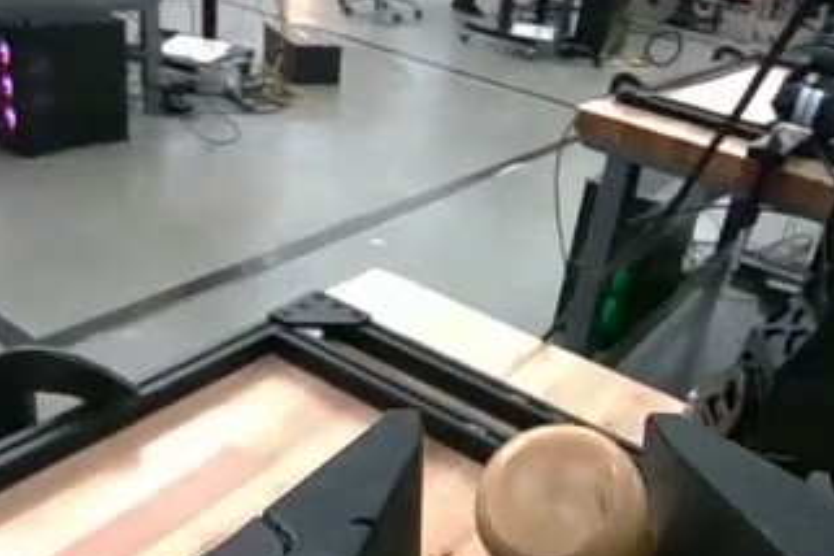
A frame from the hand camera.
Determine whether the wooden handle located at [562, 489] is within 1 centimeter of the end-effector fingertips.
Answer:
no
